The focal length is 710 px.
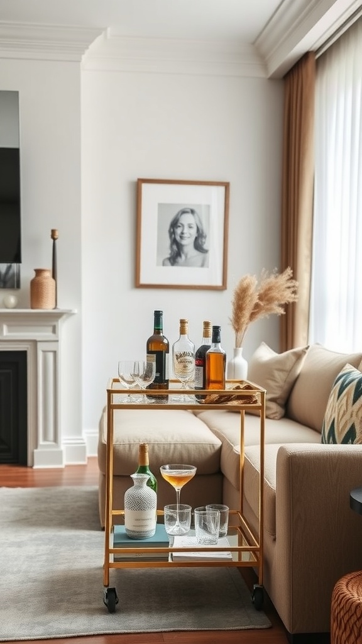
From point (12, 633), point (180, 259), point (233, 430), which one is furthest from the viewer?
point (180, 259)

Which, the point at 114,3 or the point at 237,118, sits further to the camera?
the point at 237,118

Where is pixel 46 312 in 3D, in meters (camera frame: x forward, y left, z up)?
(4.68, 0.88, 0.06)

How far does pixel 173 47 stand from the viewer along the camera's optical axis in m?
5.10

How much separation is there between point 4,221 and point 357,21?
253cm

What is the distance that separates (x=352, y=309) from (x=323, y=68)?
5.46 ft

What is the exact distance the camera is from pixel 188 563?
2520 millimetres

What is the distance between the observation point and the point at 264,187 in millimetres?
5344

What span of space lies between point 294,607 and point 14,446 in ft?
9.73

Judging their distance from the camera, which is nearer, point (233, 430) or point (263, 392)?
point (263, 392)

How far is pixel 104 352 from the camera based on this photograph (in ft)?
17.0

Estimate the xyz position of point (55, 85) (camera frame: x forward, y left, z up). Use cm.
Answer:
(485, 85, 161)

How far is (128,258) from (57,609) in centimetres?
306

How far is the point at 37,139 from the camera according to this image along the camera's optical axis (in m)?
4.87

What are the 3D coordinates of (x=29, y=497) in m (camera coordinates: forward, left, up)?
(4.00, 0.85, -0.98)

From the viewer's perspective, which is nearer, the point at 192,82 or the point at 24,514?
the point at 24,514

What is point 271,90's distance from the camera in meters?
5.31

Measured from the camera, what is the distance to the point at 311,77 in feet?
15.4

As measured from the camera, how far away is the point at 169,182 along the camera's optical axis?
5.18m

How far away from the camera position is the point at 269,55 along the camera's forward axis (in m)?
5.10

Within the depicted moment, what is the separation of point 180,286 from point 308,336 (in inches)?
39.3

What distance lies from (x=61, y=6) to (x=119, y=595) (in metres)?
3.54

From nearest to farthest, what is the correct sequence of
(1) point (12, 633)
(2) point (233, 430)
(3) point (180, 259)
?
(1) point (12, 633), (2) point (233, 430), (3) point (180, 259)
